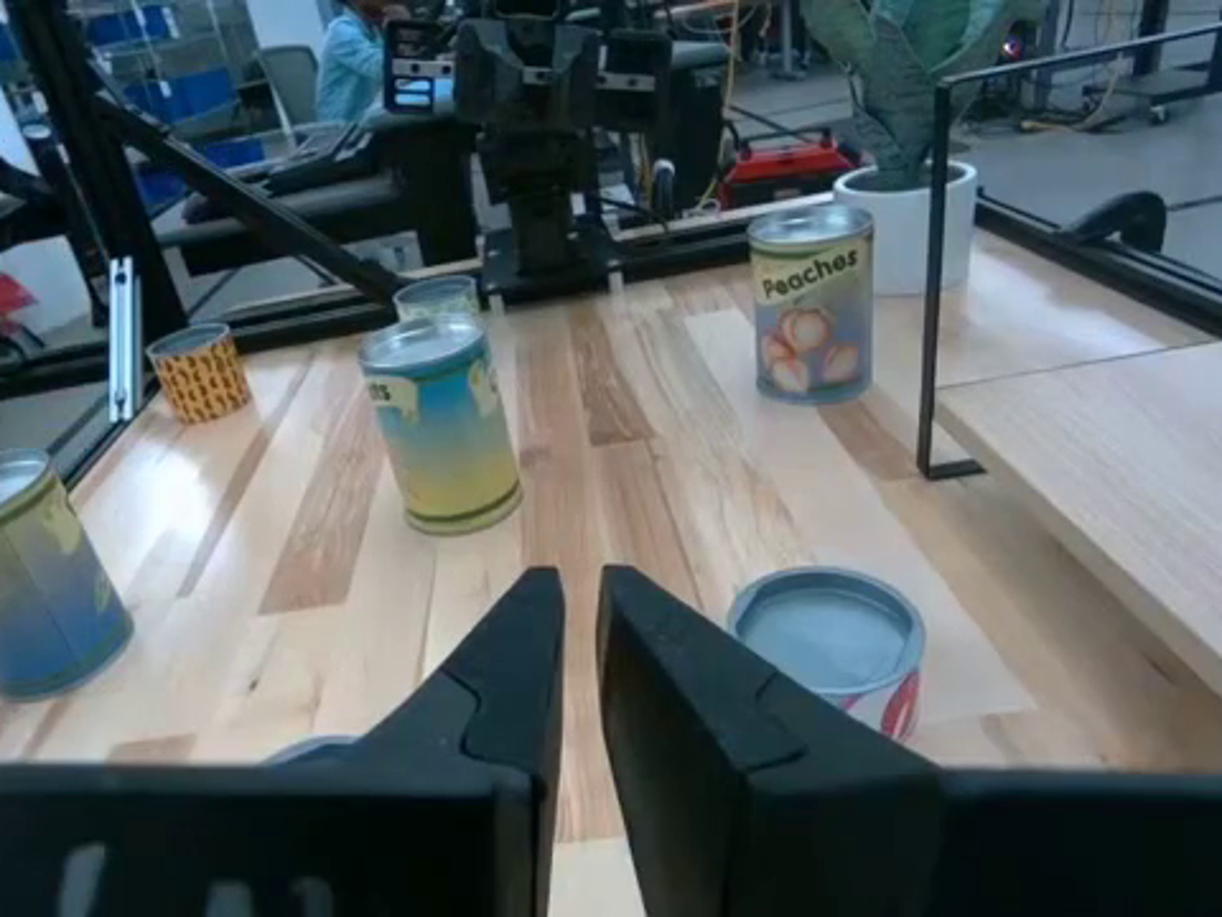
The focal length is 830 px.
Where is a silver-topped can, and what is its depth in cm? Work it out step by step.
Position in the image: (810, 240)
Edge pixels: (810, 207), (810, 403)
Size in the image = 403 − 207 = 196 px
True size ≈ 11.2 cm
Distance = focal length × true size ÷ size in the image = 830 × 11.2 ÷ 196 = 47.4 cm
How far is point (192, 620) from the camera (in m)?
0.416
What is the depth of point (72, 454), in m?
0.626
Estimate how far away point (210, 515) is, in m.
0.509
